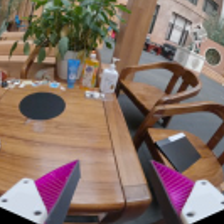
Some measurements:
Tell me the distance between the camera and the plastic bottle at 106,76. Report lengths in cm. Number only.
77.3
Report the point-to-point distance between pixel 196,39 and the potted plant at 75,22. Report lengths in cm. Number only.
583.3
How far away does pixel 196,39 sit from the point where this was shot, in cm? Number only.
481.3
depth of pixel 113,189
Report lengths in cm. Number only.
37.0
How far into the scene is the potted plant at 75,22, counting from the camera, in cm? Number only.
99.2
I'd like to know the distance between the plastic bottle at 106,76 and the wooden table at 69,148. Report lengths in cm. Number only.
45.8
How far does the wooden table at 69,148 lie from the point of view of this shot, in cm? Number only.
45.2
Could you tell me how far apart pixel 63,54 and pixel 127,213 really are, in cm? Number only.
95.6
